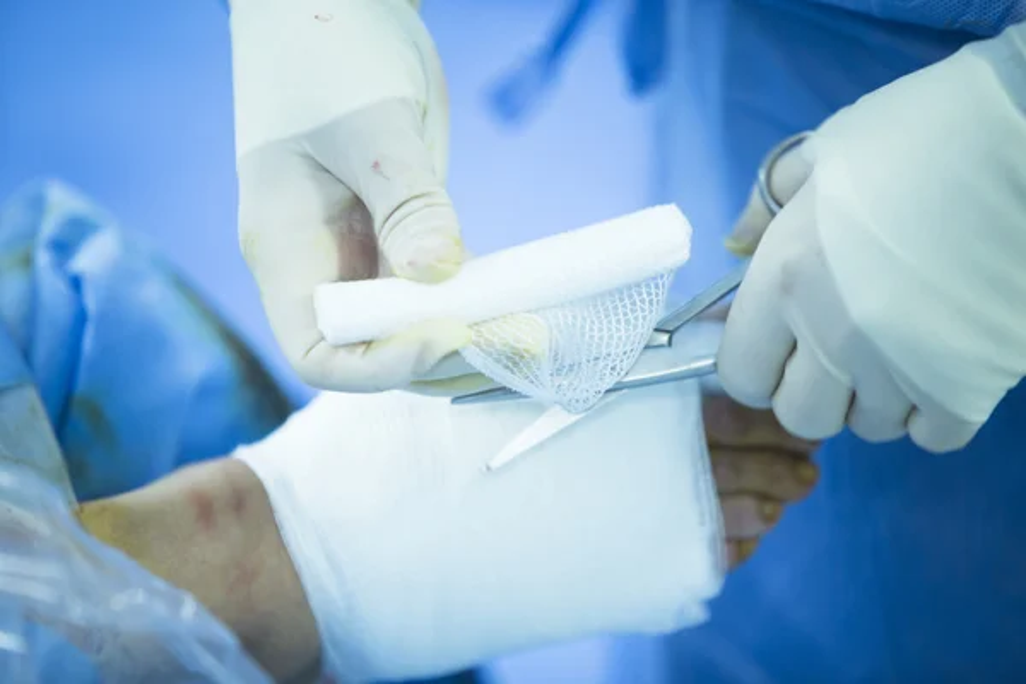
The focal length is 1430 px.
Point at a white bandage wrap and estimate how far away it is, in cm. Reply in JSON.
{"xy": [495, 530], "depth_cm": 42.7}
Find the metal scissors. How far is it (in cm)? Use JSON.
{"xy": [678, 315], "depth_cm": 39.2}
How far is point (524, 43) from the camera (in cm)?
55.0
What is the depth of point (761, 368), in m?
0.391
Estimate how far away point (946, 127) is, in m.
0.355
